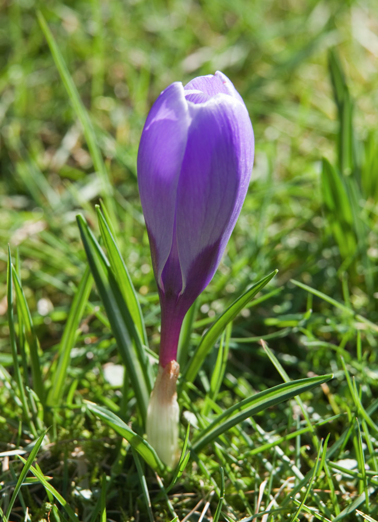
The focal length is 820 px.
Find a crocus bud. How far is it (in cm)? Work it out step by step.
Location: (188, 212)
Edges: (160, 456), (207, 77)
Span in pixels = √((207 − 160)² + (456 − 77)²) = 382 px
True span ≈ 9.6 cm
Distance from the camera = focal length × true span ÷ span in pixels = 820 × 9.6 ÷ 382 = 20.6 cm
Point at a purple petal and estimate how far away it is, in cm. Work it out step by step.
Location: (162, 169)
Edges: (157, 284), (170, 85)
Span in pixels = √((170 − 157)² + (284 − 85)²) = 199 px
True span ≈ 4.9 cm
Distance from the camera = focal length × true span ÷ span in pixels = 820 × 4.9 ÷ 199 = 20.2 cm
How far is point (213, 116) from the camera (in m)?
0.197
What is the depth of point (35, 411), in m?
0.257
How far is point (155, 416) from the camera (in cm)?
24.0
